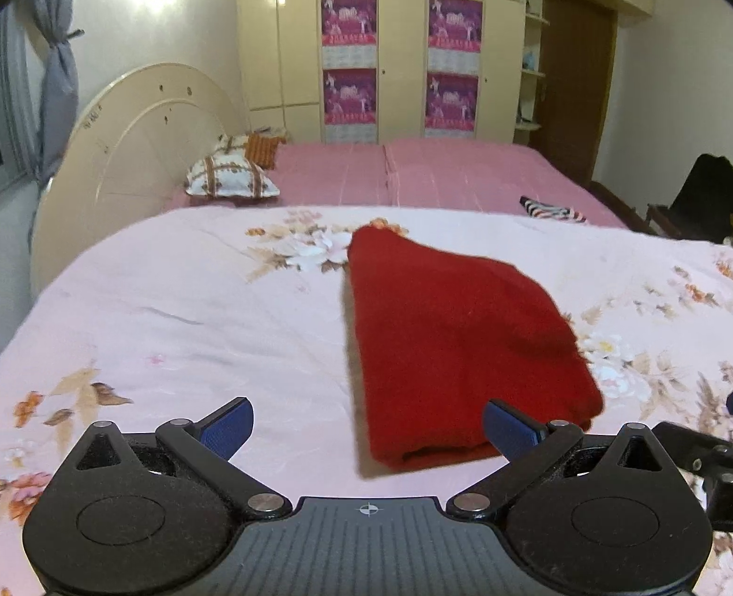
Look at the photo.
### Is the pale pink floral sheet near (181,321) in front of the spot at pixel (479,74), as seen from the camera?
Yes

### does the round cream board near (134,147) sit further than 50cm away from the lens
Yes

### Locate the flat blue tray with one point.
The camera can't see the flat blue tray from here.

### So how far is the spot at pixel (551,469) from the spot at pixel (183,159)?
Roughly 172.6cm

